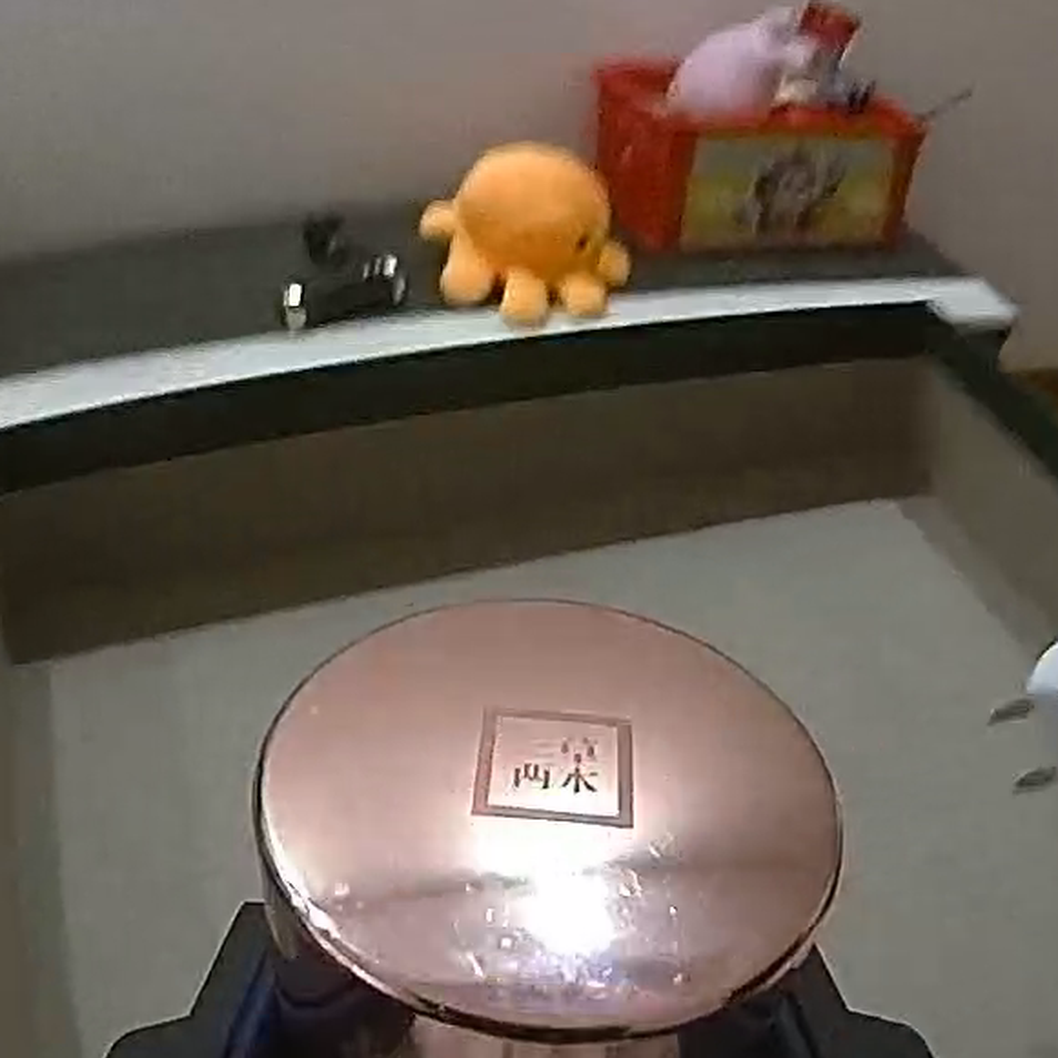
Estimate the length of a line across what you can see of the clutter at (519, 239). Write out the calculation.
Actual size ~ 16.6 cm
Edge pixels: (445, 262), (610, 211)
Size in pixels = sqrt((610 - 445)**2 + (262 - 211)**2) = 173 px
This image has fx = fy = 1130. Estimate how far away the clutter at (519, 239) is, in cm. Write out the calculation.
Distance from the camera = focal length * actual size / size in pixels = 1130 * 16.6 / 173 = 108.4 cm
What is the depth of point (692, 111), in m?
1.077
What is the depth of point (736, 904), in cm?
8.7
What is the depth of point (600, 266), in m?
1.061
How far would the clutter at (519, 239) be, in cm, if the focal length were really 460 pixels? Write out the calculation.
Distance from the camera = focal length * actual size / size in pixels = 460 * 16.6 / 173 = 44.1 cm
